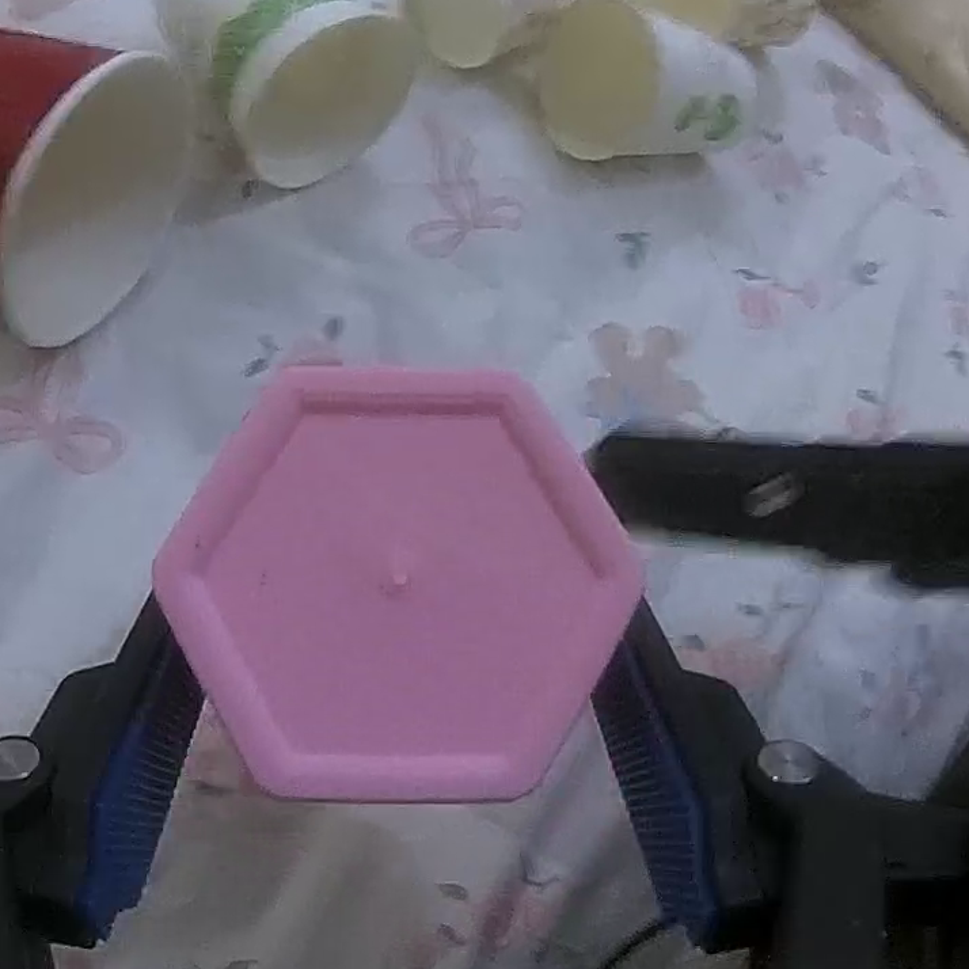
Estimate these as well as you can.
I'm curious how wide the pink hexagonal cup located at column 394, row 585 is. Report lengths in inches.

2

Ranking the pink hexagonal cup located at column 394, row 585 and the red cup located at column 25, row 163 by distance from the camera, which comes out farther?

red cup

